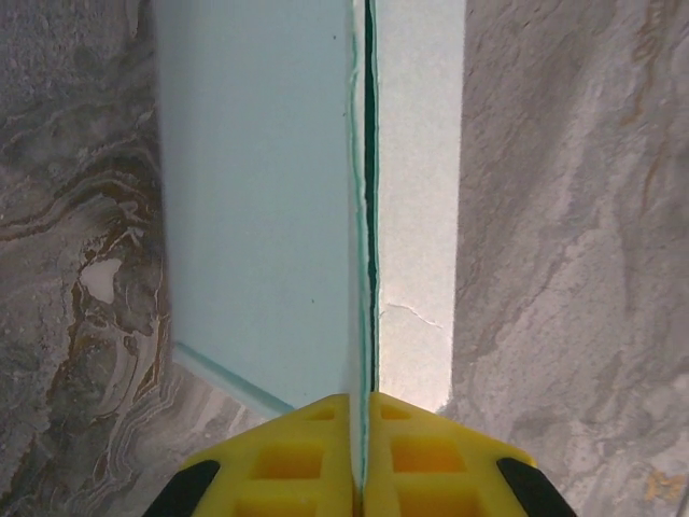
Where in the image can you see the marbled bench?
(560, 215)

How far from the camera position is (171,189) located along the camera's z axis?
18.8 cm

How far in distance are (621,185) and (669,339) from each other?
2.90 inches

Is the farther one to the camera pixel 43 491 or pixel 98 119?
pixel 43 491

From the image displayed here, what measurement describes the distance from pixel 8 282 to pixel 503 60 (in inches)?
9.72

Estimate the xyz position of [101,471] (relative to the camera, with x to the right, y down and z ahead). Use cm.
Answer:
(-12.3, 10.5, 20.7)

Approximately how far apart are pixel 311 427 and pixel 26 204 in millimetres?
193

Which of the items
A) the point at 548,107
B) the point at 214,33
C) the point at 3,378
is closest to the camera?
the point at 214,33

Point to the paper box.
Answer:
(258, 215)

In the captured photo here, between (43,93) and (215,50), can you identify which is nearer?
(215,50)

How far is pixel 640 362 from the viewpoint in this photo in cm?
19.1

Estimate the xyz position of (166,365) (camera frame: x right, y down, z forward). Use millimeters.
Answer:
(-87, 50, 199)

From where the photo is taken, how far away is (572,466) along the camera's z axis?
198 millimetres

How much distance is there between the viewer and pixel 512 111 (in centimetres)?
18.1

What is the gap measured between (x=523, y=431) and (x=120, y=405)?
0.193 meters

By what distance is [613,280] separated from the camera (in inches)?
7.38

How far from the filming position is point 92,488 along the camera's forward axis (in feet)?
0.682

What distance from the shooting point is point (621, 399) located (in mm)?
193

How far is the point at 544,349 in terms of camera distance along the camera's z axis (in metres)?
0.192
